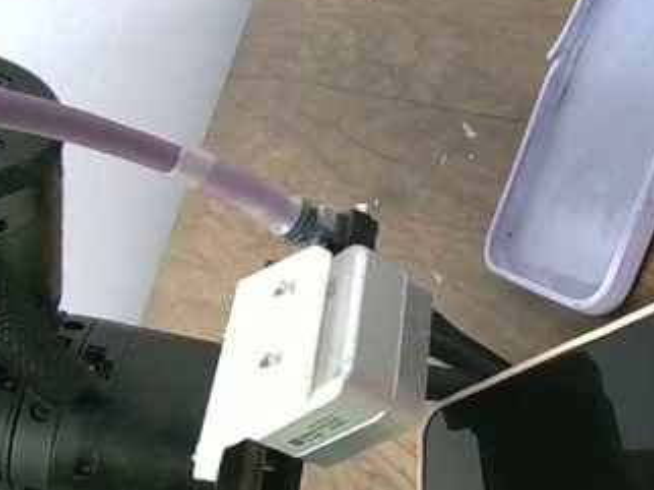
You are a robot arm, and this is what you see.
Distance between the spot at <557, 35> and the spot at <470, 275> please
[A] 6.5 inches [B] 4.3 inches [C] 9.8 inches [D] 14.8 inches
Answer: [B]
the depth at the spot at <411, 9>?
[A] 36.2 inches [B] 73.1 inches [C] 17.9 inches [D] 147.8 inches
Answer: [C]
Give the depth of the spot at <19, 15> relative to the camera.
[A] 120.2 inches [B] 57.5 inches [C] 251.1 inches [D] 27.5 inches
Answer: [D]
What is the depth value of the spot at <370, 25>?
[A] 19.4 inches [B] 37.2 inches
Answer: [A]
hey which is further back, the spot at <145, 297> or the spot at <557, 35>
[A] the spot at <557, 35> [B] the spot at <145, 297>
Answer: [B]
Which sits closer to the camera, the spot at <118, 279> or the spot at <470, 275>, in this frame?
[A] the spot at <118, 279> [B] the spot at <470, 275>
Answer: [B]
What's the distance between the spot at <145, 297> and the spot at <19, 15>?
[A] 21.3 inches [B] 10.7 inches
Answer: [B]
